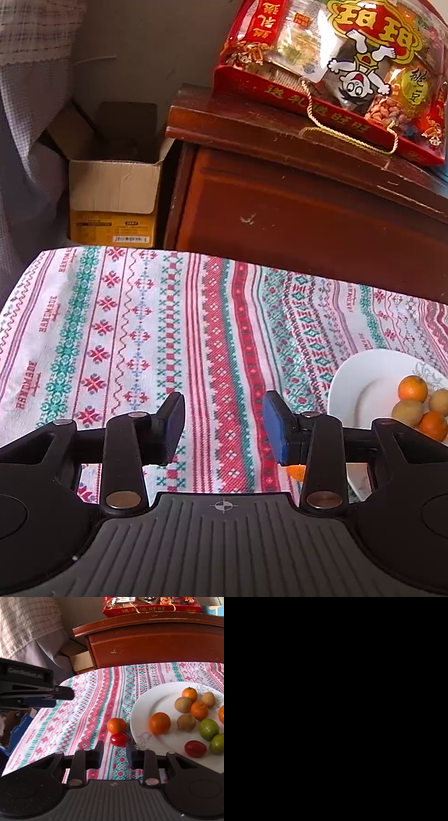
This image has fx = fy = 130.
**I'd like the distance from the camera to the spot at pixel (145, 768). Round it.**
3 inches

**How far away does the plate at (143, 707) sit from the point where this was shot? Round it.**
9 inches

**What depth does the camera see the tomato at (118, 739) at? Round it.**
7 inches

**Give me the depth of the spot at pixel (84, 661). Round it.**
20 inches

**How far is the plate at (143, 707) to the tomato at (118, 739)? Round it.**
3 inches

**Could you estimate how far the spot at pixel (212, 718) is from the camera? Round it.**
7 inches

